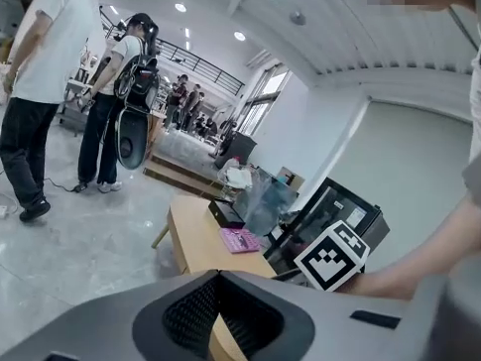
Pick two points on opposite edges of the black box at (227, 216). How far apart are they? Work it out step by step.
Actual size ≈ 25.2 cm
Edges: (213, 199), (236, 228)
Size in the image = √((236 − 213)² + (228 − 199)²) = 37 px
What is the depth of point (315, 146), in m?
1.94
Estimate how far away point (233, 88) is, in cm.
600.5
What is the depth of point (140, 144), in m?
1.15
